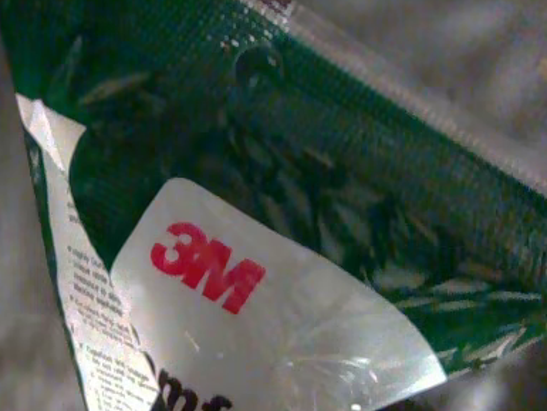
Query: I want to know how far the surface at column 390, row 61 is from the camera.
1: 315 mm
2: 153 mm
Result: 2: 153 mm
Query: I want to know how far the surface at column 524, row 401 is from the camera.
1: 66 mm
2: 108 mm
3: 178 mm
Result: 3: 178 mm
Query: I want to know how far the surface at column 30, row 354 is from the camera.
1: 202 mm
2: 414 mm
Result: 1: 202 mm
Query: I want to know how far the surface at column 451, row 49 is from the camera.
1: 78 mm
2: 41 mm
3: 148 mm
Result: 3: 148 mm
